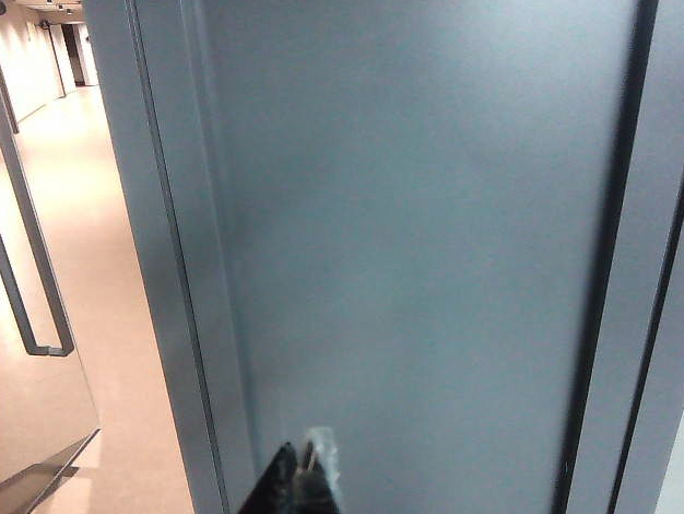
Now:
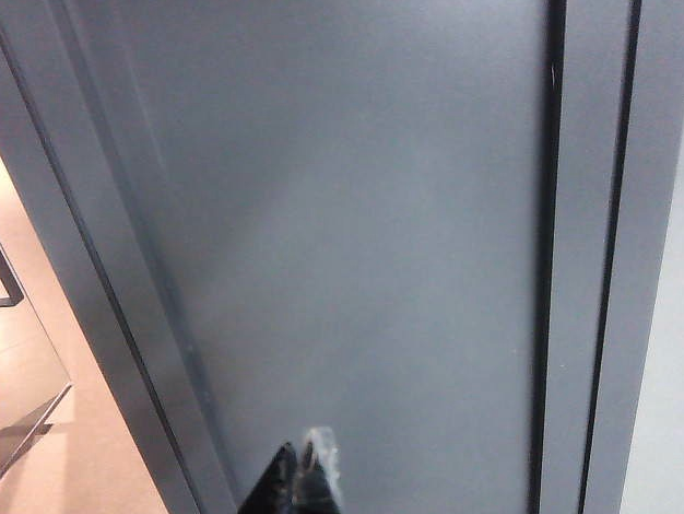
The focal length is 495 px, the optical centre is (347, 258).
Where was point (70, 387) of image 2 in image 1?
[98, 431]
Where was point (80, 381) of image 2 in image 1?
[108, 425]
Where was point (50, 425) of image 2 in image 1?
[77, 469]
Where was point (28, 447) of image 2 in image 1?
[55, 488]
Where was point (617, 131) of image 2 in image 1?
[608, 494]
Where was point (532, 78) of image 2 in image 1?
[551, 453]
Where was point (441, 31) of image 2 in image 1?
[492, 420]
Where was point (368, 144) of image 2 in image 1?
[430, 470]
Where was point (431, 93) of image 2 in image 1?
[479, 450]
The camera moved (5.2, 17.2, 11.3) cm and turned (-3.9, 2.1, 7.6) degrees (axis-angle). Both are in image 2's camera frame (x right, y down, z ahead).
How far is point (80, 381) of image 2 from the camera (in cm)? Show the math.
Match in image 1: (108, 425)
Lens distortion: small
Without the rotation = (108, 425) rotated by (3.9, -2.1, -7.6) degrees = (113, 422)
Disparity in y = 422 - 381 = 41 px
Pixels from centre = 422 - 258 = 164 px
Depth = (focal length × move down - pixels from centre × move ahead) / disparity = (495 × 17.2 - 164 × 11.3) / 41 = (8514 - 1853.2) / 41 = 6660.8 / 41 = 162.5 cm
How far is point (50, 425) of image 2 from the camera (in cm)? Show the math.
Match in image 1: (77, 469)
Lens distortion: small
Without the rotation = (77, 469) rotated by (3.9, -2.1, -7.6) degrees = (89, 468)
Disparity in y = 468 - 425 = 43 px
Pixels from centre = 468 - 258 = 210 px
Depth = (focal length × move down - pixels from centre × move ahead) / disparity = (495 × 17.2 - 210 × 11.3) / 43 = (8514 - 2373) / 43 = 6141 / 43 = 142.8 cm
